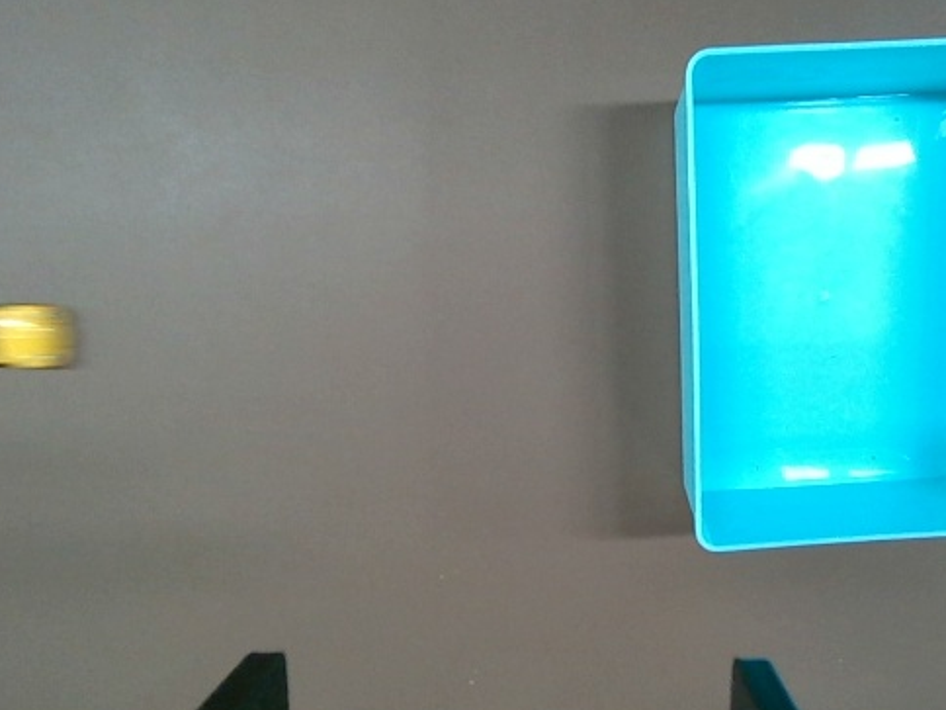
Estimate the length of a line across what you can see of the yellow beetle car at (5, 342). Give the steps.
Real size ~ 4.5 cm
Edges: (5, 306), (5, 366)
Size in the image = 366 - 306 = 60 px
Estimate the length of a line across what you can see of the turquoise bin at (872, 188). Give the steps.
Real size ~ 32.7 cm
Edges: (873, 43), (885, 537)
Size in the image = sqrt((885 - 873)**2 + (537 - 43)**2) = 494 px
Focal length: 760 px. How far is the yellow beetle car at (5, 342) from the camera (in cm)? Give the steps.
Depth = focal length * real size / size in the image = 760 * 4.5 / 60 = 57.0 cm
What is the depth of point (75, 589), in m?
0.61
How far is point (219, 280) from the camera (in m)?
0.57
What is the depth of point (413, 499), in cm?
60.9
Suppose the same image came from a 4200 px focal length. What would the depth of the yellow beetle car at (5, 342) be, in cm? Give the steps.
Depth = focal length * real size / size in the image = 4200 * 4.5 / 60 = 315.0 cm
